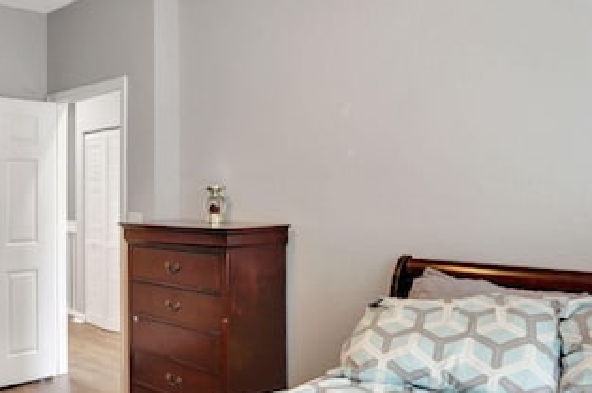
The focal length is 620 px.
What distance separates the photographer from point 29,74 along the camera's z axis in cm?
423

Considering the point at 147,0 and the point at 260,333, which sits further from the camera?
the point at 147,0

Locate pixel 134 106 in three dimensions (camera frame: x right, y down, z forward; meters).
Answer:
(-0.99, -0.55, 3.68)

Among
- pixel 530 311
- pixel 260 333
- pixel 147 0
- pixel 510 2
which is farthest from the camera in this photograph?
pixel 147 0

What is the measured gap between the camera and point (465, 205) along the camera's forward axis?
8.57 feet

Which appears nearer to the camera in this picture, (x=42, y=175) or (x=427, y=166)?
(x=427, y=166)

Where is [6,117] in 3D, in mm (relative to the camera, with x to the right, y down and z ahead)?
(-1969, -536, 3967)

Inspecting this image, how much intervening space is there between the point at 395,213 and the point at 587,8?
105 cm

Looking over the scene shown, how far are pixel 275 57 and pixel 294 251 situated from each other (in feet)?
3.26

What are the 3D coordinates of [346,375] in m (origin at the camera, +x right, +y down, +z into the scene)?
(0.15, 0.58, 2.11)

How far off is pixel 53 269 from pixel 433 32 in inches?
120

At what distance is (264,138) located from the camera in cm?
326

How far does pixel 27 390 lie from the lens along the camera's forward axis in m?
3.98

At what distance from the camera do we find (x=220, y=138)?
136 inches

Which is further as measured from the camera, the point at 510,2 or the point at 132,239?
the point at 132,239

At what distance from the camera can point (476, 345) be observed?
198cm

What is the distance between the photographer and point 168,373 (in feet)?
9.94

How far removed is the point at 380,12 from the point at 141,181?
5.59 ft

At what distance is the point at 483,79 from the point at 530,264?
0.72 meters

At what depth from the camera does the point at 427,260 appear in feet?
8.72

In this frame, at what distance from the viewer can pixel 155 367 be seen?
122 inches

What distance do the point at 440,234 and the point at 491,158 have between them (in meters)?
0.36

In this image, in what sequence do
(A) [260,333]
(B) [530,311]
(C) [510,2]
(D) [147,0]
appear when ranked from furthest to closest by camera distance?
(D) [147,0], (A) [260,333], (C) [510,2], (B) [530,311]
